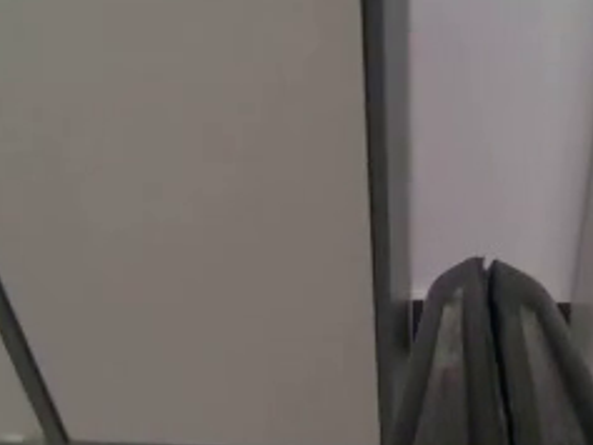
The depth of the spot at pixel x=188, y=391 is 0.591 m.
From the spot at pixel x=53, y=268 to the spot at pixel x=66, y=418 it is 0.144 m.
The spot at pixel x=66, y=418 is at a depth of 0.623 m.
The spot at pixel x=326, y=441 sits deeper in the scene than the spot at pixel x=243, y=221, by 0.107 m.
The camera is separated from the spot at pixel x=103, y=148 by 0.484 m.
